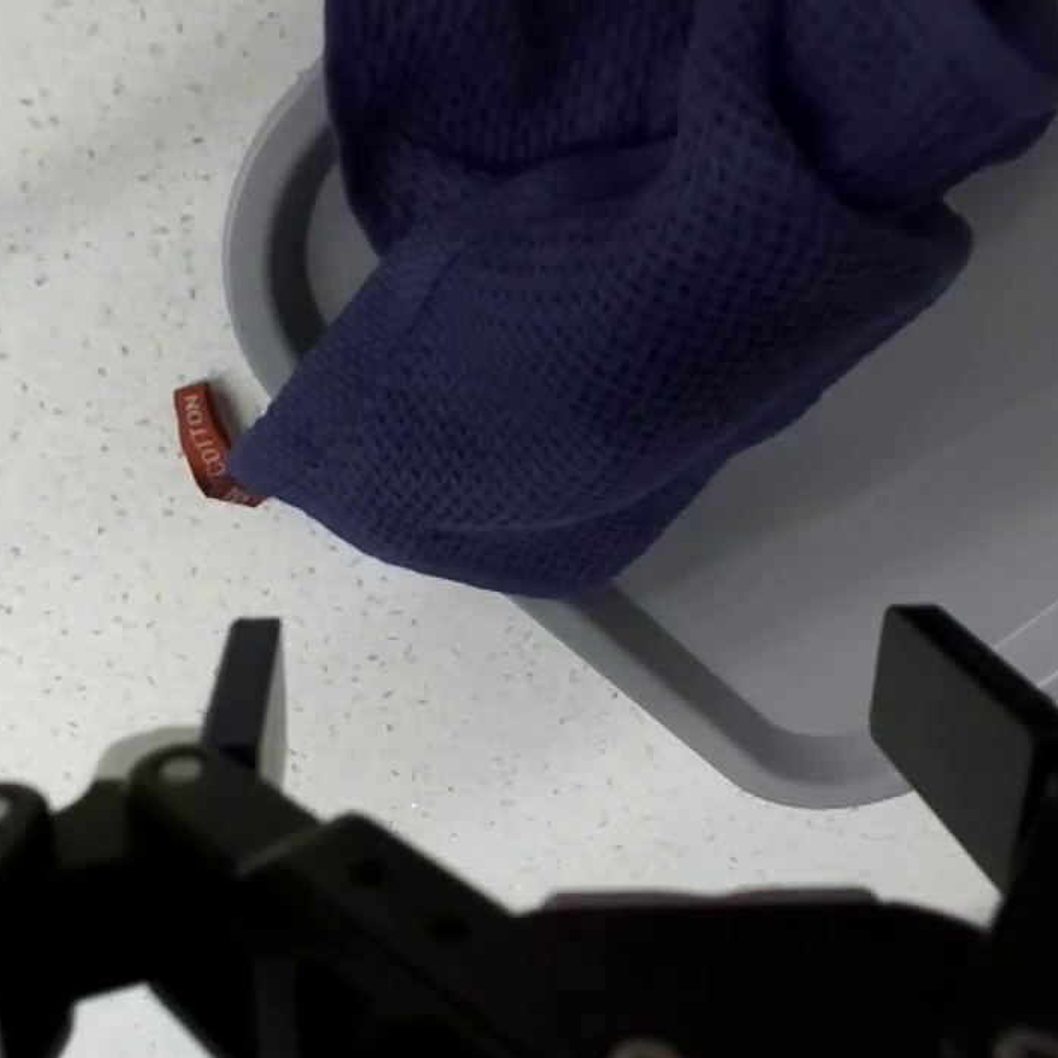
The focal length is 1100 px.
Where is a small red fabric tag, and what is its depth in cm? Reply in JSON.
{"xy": [199, 427], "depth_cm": 28.9}
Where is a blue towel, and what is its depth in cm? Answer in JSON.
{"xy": [587, 372], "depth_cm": 22.4}
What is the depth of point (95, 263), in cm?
27.5
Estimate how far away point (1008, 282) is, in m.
0.296
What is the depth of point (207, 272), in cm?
27.8
